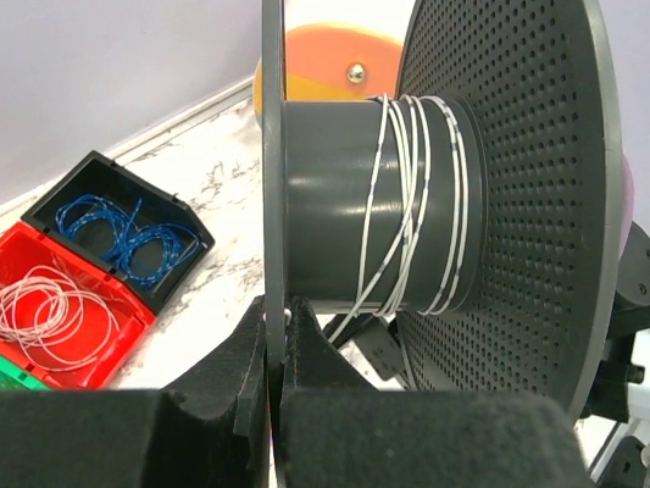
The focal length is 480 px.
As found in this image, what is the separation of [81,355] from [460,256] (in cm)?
50.8

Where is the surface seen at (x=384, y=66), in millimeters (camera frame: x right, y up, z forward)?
(67, 199, 539)

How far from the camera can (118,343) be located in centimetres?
51.1

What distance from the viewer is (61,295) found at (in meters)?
0.55

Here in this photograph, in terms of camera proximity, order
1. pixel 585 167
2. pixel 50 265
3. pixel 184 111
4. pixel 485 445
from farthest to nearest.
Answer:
pixel 184 111, pixel 50 265, pixel 585 167, pixel 485 445

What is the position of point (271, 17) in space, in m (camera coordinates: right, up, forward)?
(-0.011, 0.047, 0.098)

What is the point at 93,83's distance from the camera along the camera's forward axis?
1.862 ft

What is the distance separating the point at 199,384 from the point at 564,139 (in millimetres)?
101

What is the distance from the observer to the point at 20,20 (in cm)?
45.0

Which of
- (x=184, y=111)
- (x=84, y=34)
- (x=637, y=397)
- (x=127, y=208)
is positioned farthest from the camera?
(x=184, y=111)

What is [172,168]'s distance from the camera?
676 mm

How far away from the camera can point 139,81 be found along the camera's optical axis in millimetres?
621

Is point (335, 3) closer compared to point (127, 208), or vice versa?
point (335, 3)

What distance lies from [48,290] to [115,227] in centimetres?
10.9

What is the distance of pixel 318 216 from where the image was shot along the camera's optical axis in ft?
0.48

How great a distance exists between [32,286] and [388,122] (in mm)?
540

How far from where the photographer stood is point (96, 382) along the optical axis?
0.49 meters

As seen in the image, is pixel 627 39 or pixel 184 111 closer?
pixel 627 39

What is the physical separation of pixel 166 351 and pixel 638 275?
18.66 inches

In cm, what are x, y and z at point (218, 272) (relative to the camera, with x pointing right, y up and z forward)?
(-13.9, -3.7, 61.8)

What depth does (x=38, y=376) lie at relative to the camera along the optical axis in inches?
17.46

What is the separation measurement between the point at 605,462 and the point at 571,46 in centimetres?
65.3

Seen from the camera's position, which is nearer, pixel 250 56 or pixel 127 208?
pixel 127 208
